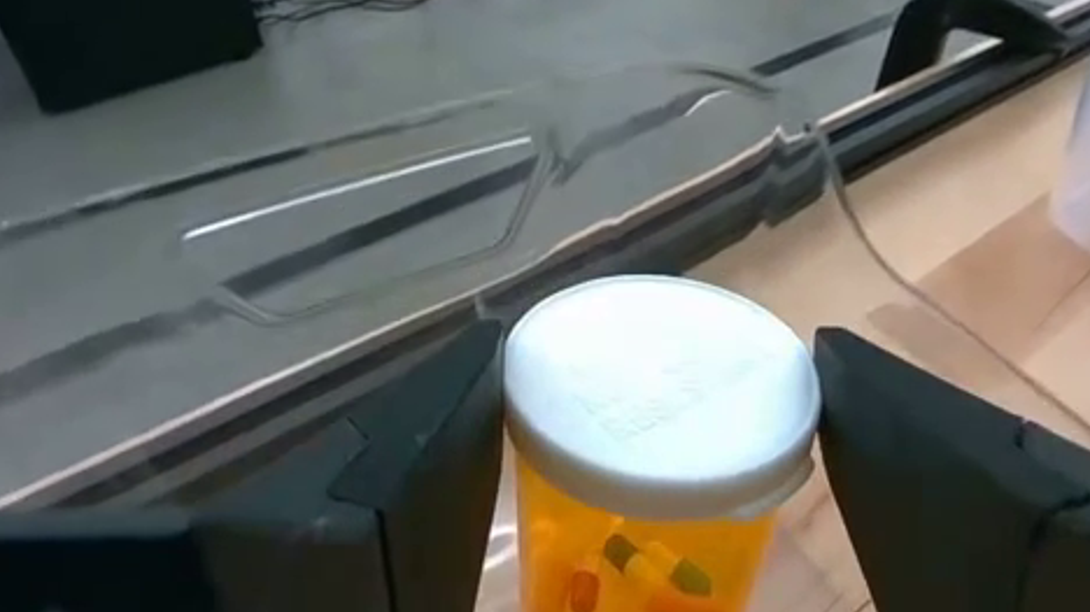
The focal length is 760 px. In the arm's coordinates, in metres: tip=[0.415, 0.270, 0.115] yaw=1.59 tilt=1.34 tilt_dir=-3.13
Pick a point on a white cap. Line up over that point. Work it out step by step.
White cap: pixel (655, 452)
Spot straight below the gripper: (663, 357)
Offset right in the picture ≈ -0.002 m
Offset up in the picture ≈ -0.021 m
Picture right, in the arm's axes = (cos(yaw), sin(yaw)) = (cos(1.59), sin(1.59)) = (-0.019, 1.000)
Picture up, in the arm's axes = (-sin(yaw), cos(yaw)) = (-1.000, -0.019)
Move = offset right × picture right + offset up × picture up = -0.002 × (-0.019, 1.000) + (-0.021) × (-1.000, -0.019) = (0.021, -0.002) m
Goal = tip + move = (0.415, 0.270) + (0.021, -0.002) = (0.436, 0.268) m
Distance to move = √(0.021² + (-0.002)²) = 0.021 m
Lined up to begin with (within 0.02 m)? 0.021 ≥ 0.02, so no
